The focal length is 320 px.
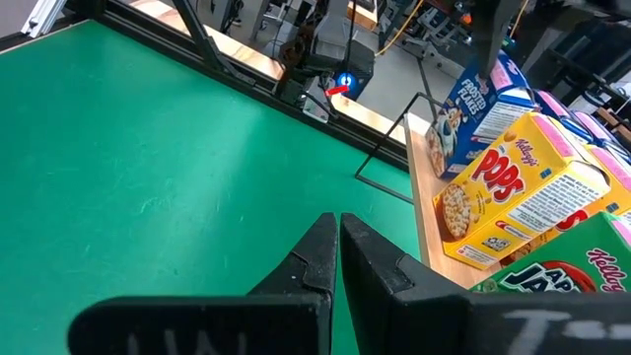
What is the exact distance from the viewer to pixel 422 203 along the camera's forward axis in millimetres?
329

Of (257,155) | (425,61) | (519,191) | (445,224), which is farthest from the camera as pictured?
(425,61)

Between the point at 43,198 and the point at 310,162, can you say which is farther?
the point at 310,162

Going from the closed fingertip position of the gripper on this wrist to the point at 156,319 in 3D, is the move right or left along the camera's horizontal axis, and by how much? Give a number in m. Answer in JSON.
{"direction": "left", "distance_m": 0.028}

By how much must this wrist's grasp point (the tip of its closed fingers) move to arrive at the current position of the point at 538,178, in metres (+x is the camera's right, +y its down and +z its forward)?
(0.146, -0.017, 0.112)

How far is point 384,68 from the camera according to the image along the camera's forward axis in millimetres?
3597

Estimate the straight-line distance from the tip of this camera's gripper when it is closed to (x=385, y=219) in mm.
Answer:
430

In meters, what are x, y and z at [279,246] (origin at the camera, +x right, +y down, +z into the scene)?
(-0.043, 0.086, 0.398)

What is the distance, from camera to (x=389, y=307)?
5.8cm

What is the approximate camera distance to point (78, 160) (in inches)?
14.00

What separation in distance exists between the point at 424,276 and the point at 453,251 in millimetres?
238

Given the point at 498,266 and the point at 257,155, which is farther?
the point at 257,155

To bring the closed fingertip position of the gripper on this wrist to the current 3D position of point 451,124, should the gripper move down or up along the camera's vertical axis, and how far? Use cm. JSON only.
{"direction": "up", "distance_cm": 7.7}

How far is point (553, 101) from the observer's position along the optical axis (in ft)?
1.110

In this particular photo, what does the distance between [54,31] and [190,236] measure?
1.325ft

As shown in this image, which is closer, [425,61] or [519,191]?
[519,191]

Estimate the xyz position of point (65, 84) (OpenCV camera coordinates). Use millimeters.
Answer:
(-330, -123, 422)

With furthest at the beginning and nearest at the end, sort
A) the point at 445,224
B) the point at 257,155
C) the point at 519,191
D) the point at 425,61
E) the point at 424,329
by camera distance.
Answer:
1. the point at 425,61
2. the point at 257,155
3. the point at 445,224
4. the point at 519,191
5. the point at 424,329

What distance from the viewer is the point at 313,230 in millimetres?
91

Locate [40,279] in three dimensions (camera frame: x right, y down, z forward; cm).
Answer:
(-23.0, 8.7, 26.8)

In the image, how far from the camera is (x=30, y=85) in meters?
0.396

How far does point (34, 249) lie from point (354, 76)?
76.31 inches

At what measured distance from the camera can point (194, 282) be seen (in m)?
0.323

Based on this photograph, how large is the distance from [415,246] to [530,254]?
1.032 feet

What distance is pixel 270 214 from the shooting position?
0.426m

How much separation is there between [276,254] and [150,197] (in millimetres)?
159

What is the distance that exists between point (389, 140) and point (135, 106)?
45.5 cm
